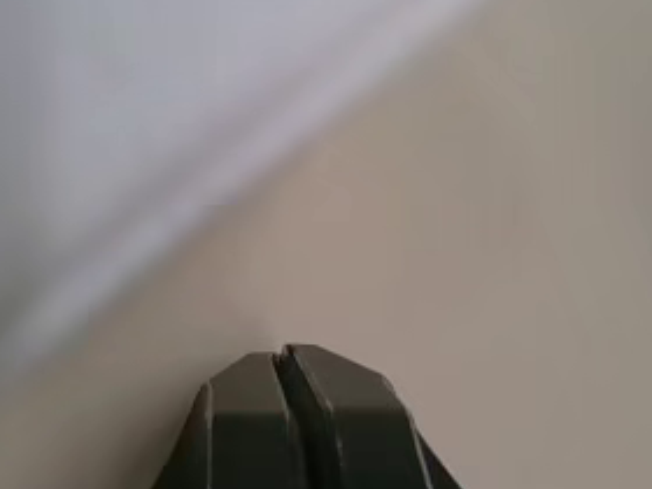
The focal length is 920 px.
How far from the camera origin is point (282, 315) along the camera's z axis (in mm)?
97

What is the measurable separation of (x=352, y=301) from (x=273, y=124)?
2.2 centimetres

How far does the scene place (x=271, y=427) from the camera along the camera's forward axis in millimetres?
72

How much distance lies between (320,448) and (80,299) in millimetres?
26

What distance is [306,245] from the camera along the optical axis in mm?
101

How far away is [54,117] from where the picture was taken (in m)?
0.078

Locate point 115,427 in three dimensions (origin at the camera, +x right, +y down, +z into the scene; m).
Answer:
(-0.020, 0.017, 0.084)

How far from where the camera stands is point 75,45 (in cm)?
8.1

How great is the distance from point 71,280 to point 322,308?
31 millimetres

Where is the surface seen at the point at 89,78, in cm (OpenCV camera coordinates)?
(-2.1, -1.5, 8.1)

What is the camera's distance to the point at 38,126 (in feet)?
0.253

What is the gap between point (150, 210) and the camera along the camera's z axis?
0.274 ft

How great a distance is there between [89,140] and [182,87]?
0.037 feet

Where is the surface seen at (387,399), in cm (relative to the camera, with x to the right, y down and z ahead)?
(0.5, 1.3, 7.6)

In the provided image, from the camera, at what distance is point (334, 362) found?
7.8 centimetres

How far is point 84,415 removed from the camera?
8.3 cm
